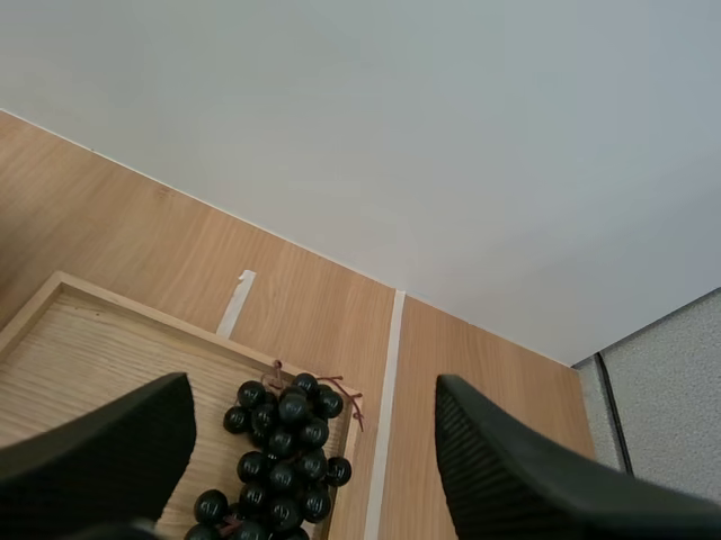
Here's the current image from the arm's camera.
<question>camera to point (584, 438) distance pls
(in cm) Digits only.</question>
<answer>50.5</answer>
<question>point (366, 491) vs point (702, 73), which is further away</question>
<answer>point (366, 491)</answer>
<question>Can you tell how much farther the camera is from point (290, 285) than from point (154, 308)? (in cm) Digits only.</question>
<answer>7.8</answer>
<question>quick q: point (150, 392) farther from cam than point (540, 18)? (Y/N)</question>
<answer>N</answer>
